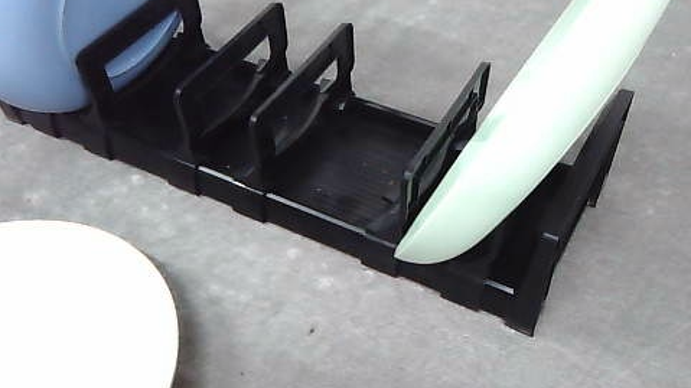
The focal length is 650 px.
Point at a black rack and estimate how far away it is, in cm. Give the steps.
Position in the image: (307, 157)
Edge pixels: (269, 222), (350, 24)
Size in pixels = sqrt((350 - 269)^2 + (222 - 24)^2) = 214 px
True size: about 13.0 cm
Depth = focal length * true size / size in pixels = 650 * 13.0 / 214 = 39.5 cm
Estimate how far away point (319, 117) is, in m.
0.43
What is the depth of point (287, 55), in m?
0.51
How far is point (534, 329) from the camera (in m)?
0.35
